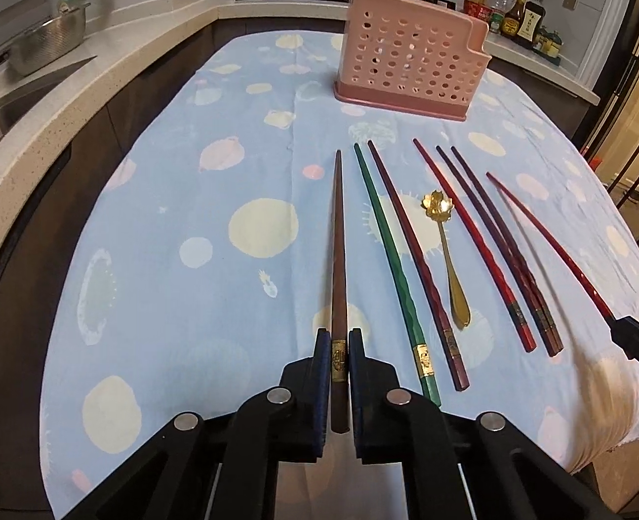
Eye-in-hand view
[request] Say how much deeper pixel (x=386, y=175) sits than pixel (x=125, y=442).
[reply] Roughly 0.135 metres farther from the camera.
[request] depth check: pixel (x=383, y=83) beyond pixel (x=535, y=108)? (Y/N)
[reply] N
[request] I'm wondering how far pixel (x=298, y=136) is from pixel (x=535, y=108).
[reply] Roughly 0.556 metres in a straight line.
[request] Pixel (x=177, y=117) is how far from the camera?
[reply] Estimated at 0.294 metres.
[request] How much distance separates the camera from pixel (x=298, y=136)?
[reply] About 0.281 metres from the camera.
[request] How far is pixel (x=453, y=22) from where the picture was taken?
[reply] Around 0.235 metres.
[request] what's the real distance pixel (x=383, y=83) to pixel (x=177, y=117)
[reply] Straight line: 0.246 metres.
